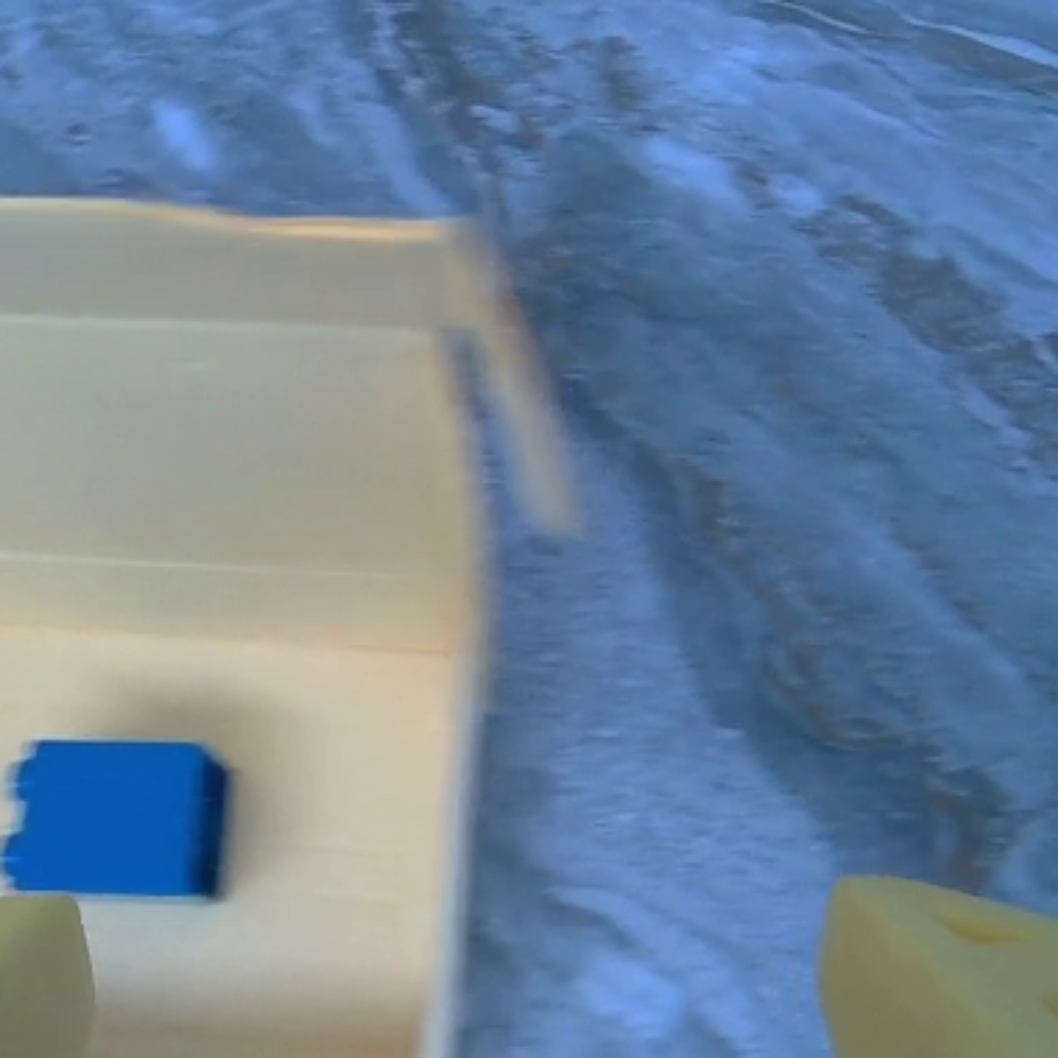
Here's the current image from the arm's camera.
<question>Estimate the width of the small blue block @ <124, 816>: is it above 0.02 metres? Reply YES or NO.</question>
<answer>YES</answer>
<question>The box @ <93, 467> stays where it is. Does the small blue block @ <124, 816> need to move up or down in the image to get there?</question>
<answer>Up</answer>
